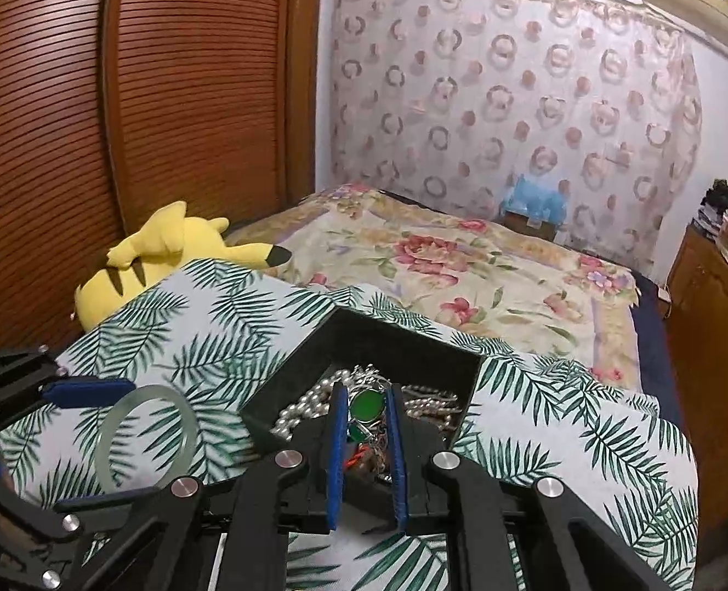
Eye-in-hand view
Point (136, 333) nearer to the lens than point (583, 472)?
No.

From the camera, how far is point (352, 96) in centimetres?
197 centimetres.

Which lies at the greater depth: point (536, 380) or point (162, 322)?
Point (162, 322).

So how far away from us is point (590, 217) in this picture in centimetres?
160 centimetres.

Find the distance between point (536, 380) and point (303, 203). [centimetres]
124 centimetres.

